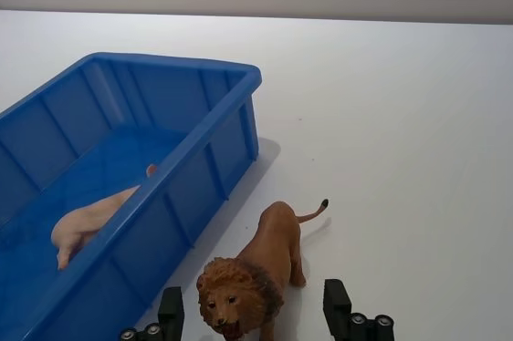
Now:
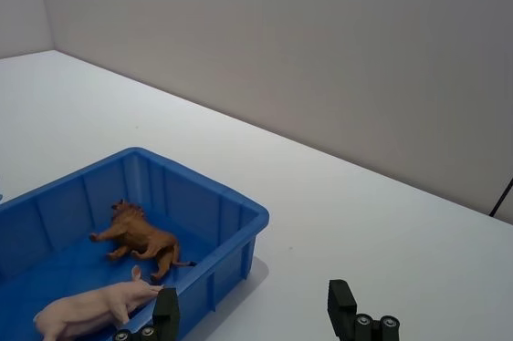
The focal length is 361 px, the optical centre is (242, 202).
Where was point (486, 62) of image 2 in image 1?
out of view
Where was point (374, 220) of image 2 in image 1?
[390, 66]
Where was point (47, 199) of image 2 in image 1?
[6, 129]
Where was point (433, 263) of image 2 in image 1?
[471, 90]
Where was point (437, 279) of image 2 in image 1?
[481, 104]
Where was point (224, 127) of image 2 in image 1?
[197, 26]
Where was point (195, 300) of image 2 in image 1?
[198, 186]
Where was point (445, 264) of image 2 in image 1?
[487, 87]
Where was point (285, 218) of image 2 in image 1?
[286, 92]
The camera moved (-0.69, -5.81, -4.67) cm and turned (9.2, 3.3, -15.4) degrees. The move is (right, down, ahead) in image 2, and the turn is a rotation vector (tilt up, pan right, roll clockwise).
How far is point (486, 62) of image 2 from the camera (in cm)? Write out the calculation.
In image 1: out of view, so can't triangulate
Depth ≈ 39.4 cm
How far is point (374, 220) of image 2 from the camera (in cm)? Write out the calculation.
In image 1: (390, 66)
Lens distortion: small
Corrected for the turn = (390, 66) rotated by (-9.2, -3.3, 15.4) degrees = (383, 169)
Parallax in y = 169 - 220 = -51 px
Pixels from centre = 169 - 202 = -33 px
Depth = (focal length × move down - pixels from centre × move ahead) / parallax = (361 × (-5.81) - (-33) × (-4.67)) / (-51) = (-2097.41 - 154.11) / (-51) = -2251.52 / (-51) = 44.1 cm
